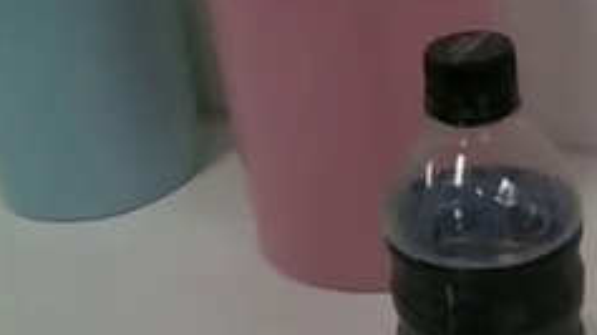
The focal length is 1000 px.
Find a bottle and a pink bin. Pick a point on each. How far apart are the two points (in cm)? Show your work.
Bottle: pixel (487, 321), depth ≈ 33.3 cm
Pink bin: pixel (353, 34), depth ≈ 46.3 cm
Gap in the image plane ≈ 11.4 cm
Depth gap = 46.3 − 33.3 = 13.0 cm
Total distance = √(gap in the image plane² + depth gap²) = √(11.4² + 13.0²) = 17.3 cm
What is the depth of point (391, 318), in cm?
50.5
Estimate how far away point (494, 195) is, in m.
0.33
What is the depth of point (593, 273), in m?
0.51
